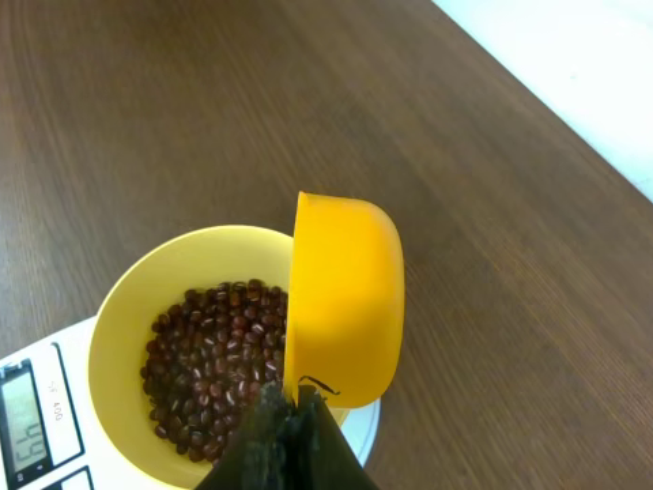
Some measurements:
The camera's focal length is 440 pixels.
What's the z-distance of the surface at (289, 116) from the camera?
0.382 metres

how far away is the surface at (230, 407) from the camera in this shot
0.209 metres

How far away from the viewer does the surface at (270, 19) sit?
0.452 metres

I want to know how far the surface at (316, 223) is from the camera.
0.119 metres

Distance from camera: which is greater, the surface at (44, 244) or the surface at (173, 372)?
The surface at (44, 244)

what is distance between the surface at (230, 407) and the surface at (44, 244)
0.199 metres

